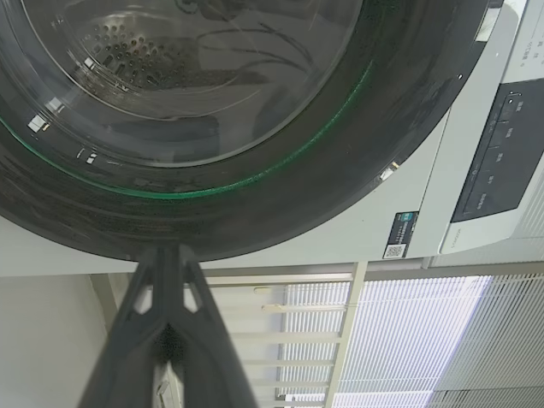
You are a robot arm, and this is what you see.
the surface at [31, 93] camera depth (centimeters):
36
depth at the surface at [222, 183] (centimeters):
43
viewer distance to the surface at [64, 127] (centimeters):
39
depth at the surface at [175, 209] (centimeters):
43
